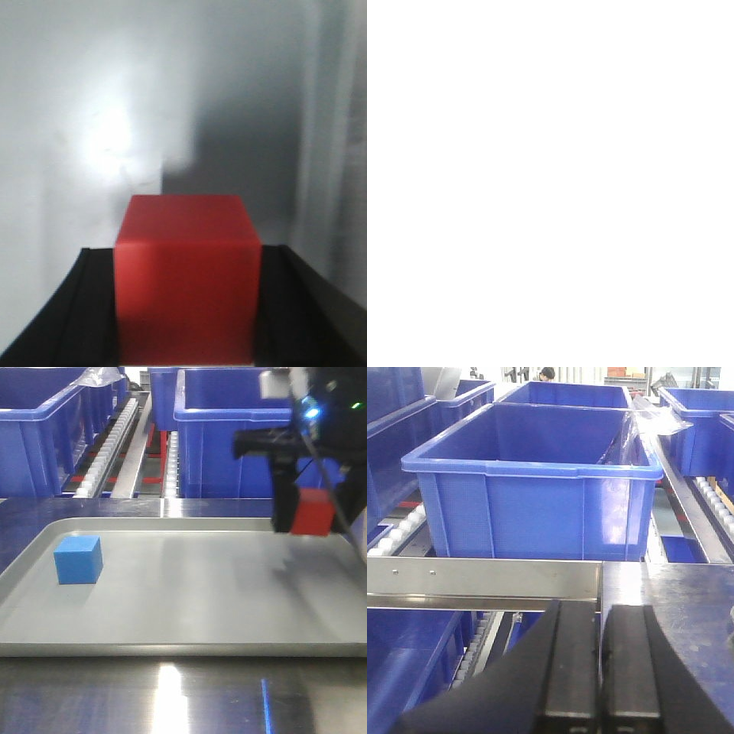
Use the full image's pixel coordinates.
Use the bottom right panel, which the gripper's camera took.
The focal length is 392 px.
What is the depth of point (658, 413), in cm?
78.0
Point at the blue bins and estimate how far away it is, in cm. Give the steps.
Location: (531, 502)
Opposite edges: (419, 478), (654, 485)
Apparent span = √((654 - 419)² + (485 - 478)²) = 235 px
Real span ≈ 31.8 cm
Distance = focal length × real span / apparent span = 392 × 31.8 / 235 = 53.0 cm
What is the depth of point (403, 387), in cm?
80.3
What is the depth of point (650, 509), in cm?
57.0
